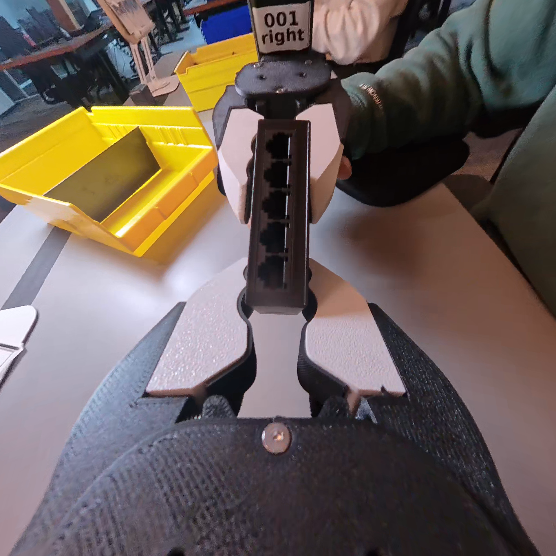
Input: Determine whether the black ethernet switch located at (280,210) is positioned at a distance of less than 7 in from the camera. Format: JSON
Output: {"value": true}
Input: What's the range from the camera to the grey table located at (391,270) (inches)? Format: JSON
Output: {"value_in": 9.6}
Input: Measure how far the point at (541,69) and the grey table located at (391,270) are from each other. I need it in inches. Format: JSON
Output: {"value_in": 9.6}
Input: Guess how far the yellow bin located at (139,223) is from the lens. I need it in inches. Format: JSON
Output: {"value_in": 11.4}
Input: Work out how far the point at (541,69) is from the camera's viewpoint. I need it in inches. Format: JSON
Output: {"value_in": 9.1}
